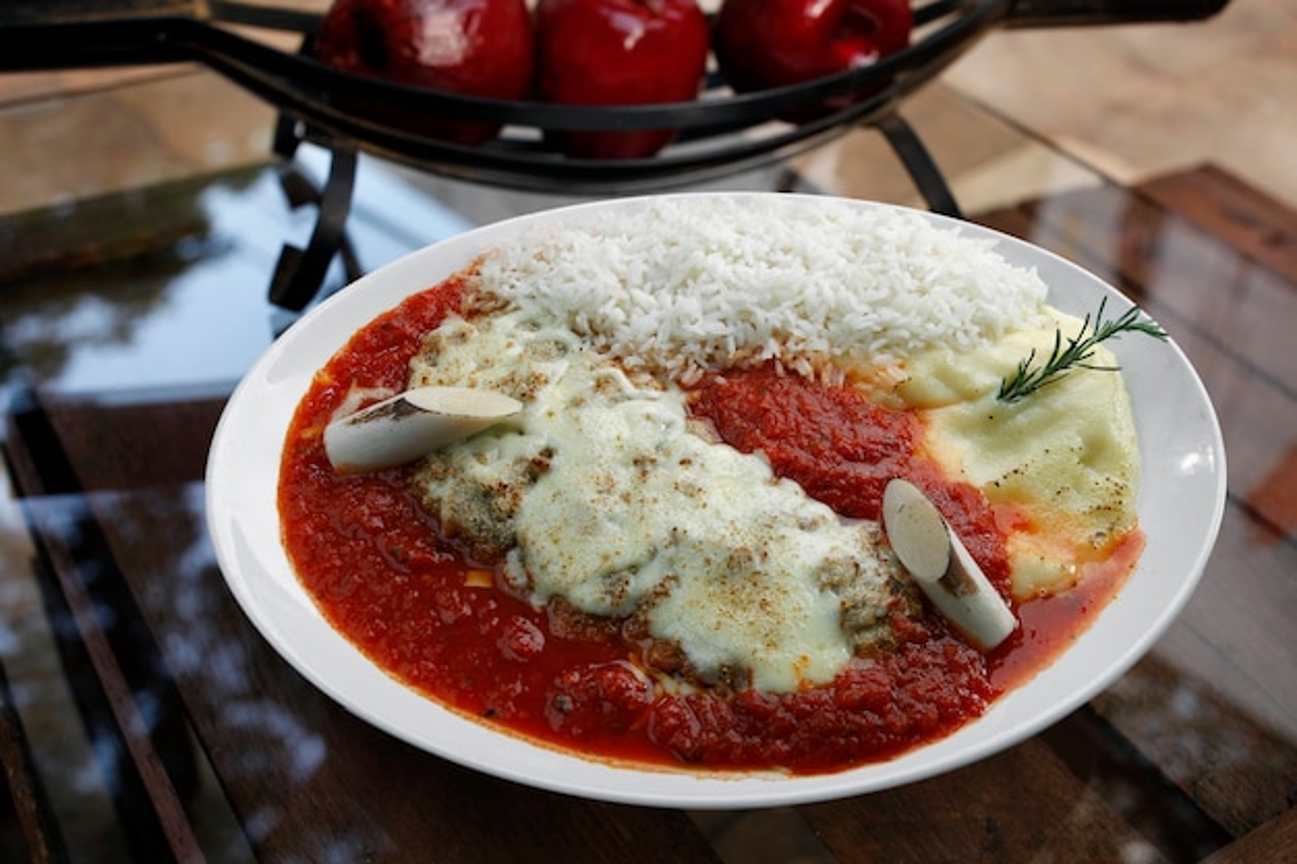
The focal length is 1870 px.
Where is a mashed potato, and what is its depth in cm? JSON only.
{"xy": [1034, 450], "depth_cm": 63.8}
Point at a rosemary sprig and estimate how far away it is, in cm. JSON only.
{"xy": [1074, 353], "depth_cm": 64.5}
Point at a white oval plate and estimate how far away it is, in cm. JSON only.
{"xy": [572, 773], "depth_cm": 54.7}
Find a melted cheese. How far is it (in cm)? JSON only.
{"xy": [649, 514], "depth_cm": 59.8}
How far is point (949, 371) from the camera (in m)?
0.658
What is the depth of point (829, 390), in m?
0.655
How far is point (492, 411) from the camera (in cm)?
62.4
